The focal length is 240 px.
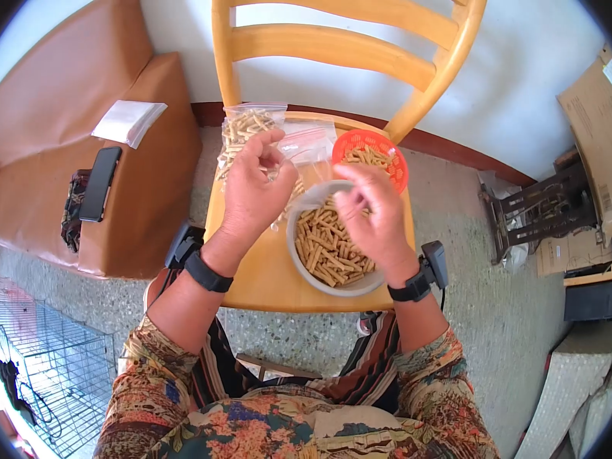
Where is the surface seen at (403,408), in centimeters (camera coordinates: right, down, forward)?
(16.3, 29.3, 27.9)

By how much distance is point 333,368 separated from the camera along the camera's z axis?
0.766 metres

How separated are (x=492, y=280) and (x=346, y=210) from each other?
1207mm

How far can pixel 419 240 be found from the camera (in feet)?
3.099

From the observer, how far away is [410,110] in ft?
1.357

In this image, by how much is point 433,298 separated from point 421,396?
0.149 meters

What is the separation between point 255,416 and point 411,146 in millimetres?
1249

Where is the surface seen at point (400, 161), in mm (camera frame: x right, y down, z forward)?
(203, -146, 462)

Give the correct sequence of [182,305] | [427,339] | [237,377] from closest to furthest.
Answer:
[182,305]
[427,339]
[237,377]

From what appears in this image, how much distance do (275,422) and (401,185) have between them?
1.520 feet

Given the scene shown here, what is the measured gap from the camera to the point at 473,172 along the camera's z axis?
42.16 inches

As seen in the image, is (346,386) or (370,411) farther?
(346,386)

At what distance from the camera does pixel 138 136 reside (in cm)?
36.4

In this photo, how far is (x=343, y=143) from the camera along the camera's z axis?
454mm

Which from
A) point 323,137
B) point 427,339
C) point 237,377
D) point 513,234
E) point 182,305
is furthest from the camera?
point 513,234

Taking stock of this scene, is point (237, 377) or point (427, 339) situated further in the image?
point (237, 377)

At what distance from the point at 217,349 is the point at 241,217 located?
0.251m

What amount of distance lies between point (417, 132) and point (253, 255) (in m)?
1.024

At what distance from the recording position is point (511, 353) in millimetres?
865

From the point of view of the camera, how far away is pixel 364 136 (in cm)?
47.0

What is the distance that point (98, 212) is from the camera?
321 millimetres

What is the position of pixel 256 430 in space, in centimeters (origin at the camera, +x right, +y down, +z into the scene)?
(-5.6, 22.9, 18.9)

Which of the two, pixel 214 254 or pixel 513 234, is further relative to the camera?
pixel 513 234
